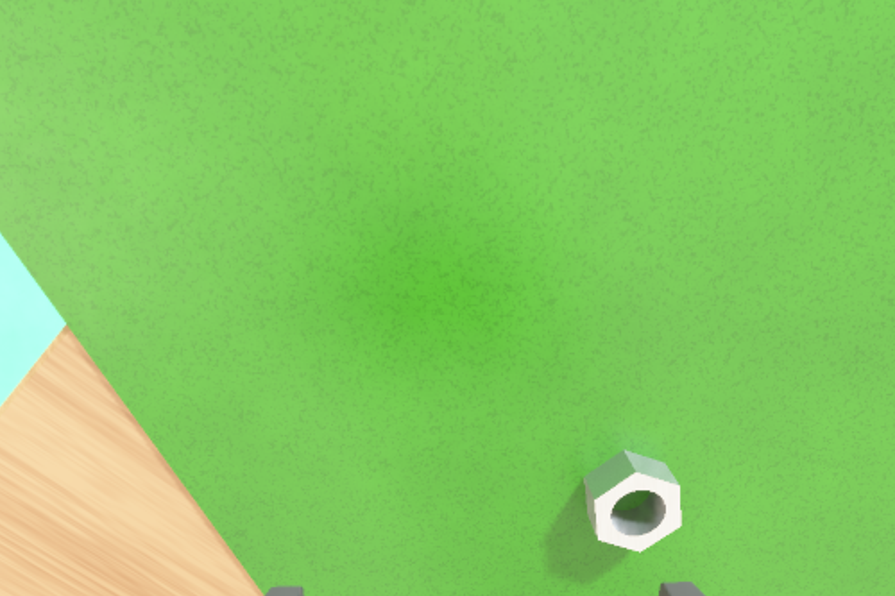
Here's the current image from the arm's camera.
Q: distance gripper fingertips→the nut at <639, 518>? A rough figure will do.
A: 9cm
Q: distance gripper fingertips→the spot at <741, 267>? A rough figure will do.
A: 12cm
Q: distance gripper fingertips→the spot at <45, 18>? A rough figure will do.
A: 16cm
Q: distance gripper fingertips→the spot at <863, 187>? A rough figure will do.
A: 15cm
